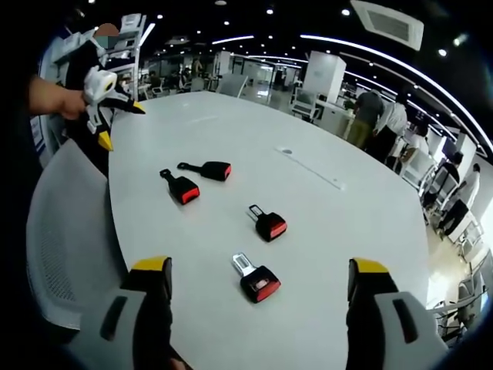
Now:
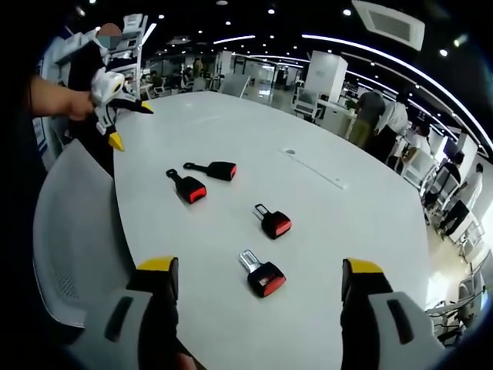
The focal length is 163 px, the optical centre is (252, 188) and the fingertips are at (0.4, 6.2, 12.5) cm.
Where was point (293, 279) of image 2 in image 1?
[288, 283]
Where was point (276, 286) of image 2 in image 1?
[270, 291]
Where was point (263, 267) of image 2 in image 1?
[256, 270]
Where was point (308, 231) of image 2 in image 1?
[305, 232]
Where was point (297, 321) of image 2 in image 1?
[293, 327]
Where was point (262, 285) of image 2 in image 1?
[255, 290]
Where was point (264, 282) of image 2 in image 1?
[257, 286]
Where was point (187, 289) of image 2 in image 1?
[180, 292]
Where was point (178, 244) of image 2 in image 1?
[171, 245]
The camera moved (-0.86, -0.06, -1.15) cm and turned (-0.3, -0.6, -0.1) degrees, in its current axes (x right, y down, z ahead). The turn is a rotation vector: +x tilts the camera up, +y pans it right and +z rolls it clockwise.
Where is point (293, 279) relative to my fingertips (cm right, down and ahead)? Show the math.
Match in image 1: (288, 283)
Lens distortion: too large to triangulate
Estimated depth ≈ 25.2 cm
Right of the camera ≈ 7.3 cm
Down from the camera ≈ 16.2 cm
Offset = (right, down, depth) - fingertips = (7.3, 16.2, 25.2) - (0.4, 6.2, 12.5) = (6.9, 10.0, 12.7) cm
Between the fingers? no
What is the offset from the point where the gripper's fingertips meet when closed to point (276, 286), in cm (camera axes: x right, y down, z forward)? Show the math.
Match in image 1: (270, 291)
Lens distortion: too large to triangulate
Estimated depth ≈ 22.4 cm
Right of the camera ≈ 3.8 cm
Down from the camera ≈ 15.5 cm
Offset = (right, down, depth) - fingertips = (3.8, 15.5, 22.4) - (0.4, 6.2, 12.5) = (3.4, 9.3, 9.9) cm
Between the fingers? no
